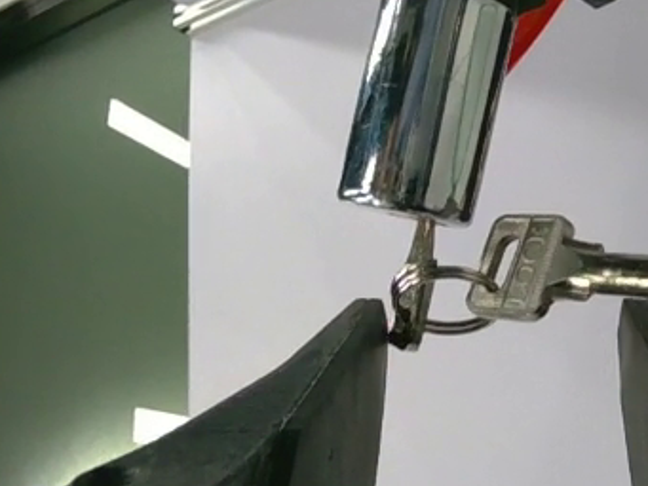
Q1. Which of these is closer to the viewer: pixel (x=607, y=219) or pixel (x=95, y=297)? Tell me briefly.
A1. Pixel (x=607, y=219) is closer to the camera.

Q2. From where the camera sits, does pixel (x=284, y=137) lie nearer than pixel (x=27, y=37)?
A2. yes

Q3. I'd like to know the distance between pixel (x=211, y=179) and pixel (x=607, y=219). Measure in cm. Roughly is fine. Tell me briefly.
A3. Approximately 48 centimetres.

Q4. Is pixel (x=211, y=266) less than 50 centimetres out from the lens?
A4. no

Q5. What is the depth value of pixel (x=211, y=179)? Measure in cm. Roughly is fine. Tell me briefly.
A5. I'd say 100 centimetres.

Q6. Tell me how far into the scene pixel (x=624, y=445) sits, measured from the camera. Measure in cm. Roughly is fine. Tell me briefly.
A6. The depth is 64 centimetres.

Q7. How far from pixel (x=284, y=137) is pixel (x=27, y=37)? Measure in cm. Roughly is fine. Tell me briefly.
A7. Best guess: 75 centimetres.

